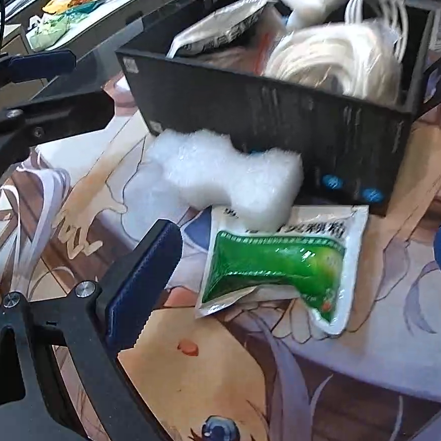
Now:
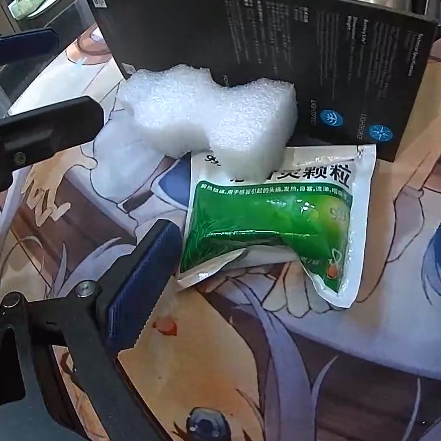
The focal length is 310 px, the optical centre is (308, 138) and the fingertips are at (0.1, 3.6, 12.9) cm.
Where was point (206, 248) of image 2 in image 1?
[224, 285]
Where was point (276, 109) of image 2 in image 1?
[285, 176]
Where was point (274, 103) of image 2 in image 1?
[284, 170]
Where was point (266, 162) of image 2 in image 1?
[276, 218]
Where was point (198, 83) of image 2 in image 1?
[220, 147]
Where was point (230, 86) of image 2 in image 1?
[247, 153]
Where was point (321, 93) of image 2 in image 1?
[324, 162]
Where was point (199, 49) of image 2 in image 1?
[221, 118]
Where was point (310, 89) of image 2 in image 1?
[315, 158]
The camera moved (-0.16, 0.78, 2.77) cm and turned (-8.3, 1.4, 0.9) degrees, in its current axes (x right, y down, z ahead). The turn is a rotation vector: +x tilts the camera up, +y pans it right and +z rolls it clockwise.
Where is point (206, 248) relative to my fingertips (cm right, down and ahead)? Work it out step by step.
Match in image 1: (224, 285)
Lens distortion: large, but it mostly cancels out here
With the camera's turn undone = (224, 285) rotated by (8.3, -1.4, -0.9) degrees = (223, 235)
Parallax in x = 223 − 206 = 17 px
Pixels from centre = 223 − 308 = -85 px
Depth = (focal length × move right − pixels from centre × move ahead) / parallax = (310 × (-0.16) − (-85) × 2.77) / 17 = (-49.6 − (-235.45)) / 17 = 185.85 / 17 = 10.9 cm
Right of the camera ≈ -3.9 cm
Down from the camera ≈ 4.3 cm
Offset = (right, down, depth) − fingertips = (-3.9, 4.3, 10.9) − (0.1, 3.6, 12.9) = (-4.0, 0.7, -2.0) cm
If I closed now, would that point be between the fingertips? maybe
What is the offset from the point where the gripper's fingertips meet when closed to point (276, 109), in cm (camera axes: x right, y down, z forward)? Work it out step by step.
Match in image 1: (285, 176)
Lens distortion: small
With the camera's turn undone = (285, 176) rotated by (8.3, -1.4, -0.9) degrees = (278, 131)
Parallax in y = 131 − 109 = 22 px
Pixels from centre = 131 − 138 = -7 px
Depth = (focal length × move down − pixels from centre × move ahead) / parallax = (310 × 0.78 − (-7) × 2.77) / 22 = (241.8 − (-19.39)) / 22 = 261.19 / 22 = 11.9 cm
Right of the camera = (x − centre x) × depth / focal length = (276 − 308) × 11.9 / 310 = -1.2 cm
Down from the camera = (y − centre y) × depth / focal length = (109 − 138) × 11.9 / 310 = -1.1 cm
Offset = (right, down, depth) − fingertips = (-1.2, -1.1, 11.9) − (0.1, 3.6, 12.9) = (-1.3, -4.7, -1.0) cm
If I closed now, would that point be between the fingertips? no
